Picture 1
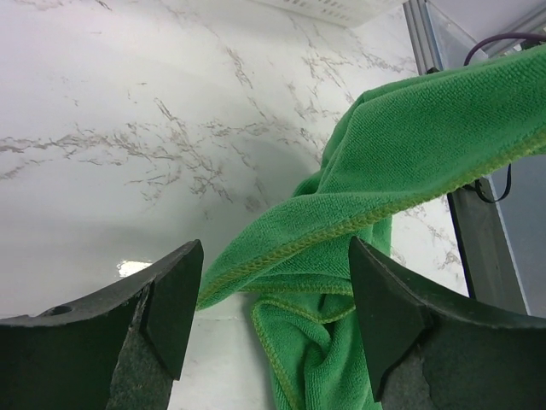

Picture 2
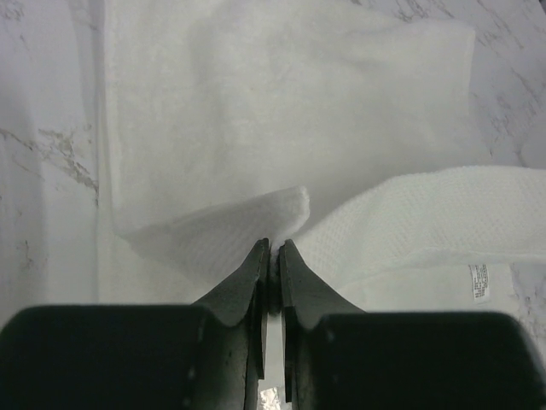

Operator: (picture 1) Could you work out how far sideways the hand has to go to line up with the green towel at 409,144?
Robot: About 6.2 centimeters right.
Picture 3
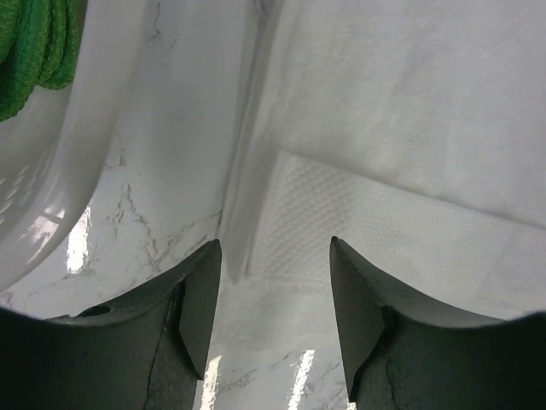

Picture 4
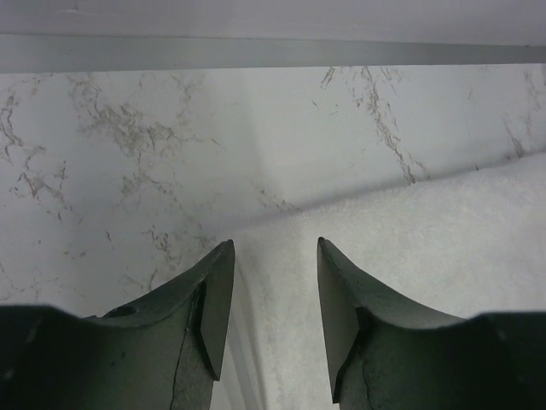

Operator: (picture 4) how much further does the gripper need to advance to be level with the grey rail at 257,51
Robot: Around 11.9 centimeters to go.
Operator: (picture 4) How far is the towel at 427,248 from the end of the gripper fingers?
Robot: 12.6 centimeters away.
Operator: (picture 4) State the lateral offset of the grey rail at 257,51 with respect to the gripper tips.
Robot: Best guess: 1.1 centimeters left.
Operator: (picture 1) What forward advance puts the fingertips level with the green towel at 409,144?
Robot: About 3.8 centimeters.
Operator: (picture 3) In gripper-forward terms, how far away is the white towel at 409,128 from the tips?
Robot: 9.8 centimeters forward.
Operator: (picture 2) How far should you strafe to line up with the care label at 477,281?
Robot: Looks like 20.7 centimeters right.
